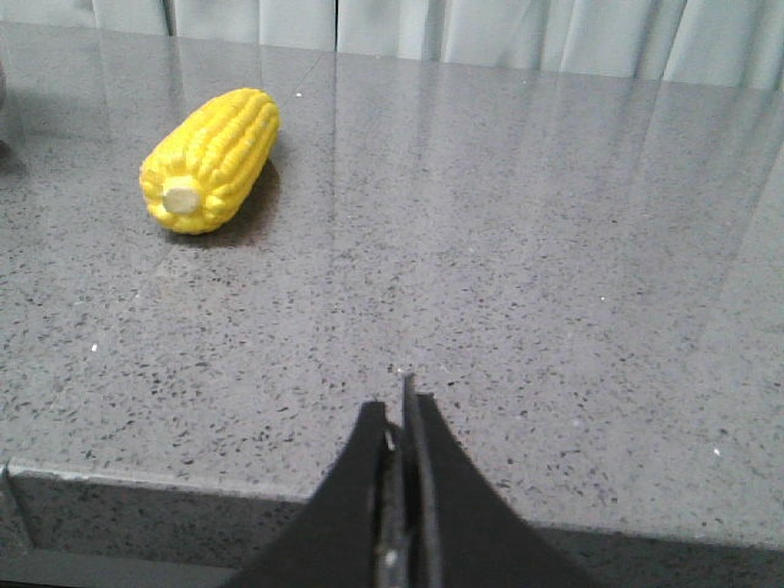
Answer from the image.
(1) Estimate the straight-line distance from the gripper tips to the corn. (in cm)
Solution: about 21 cm
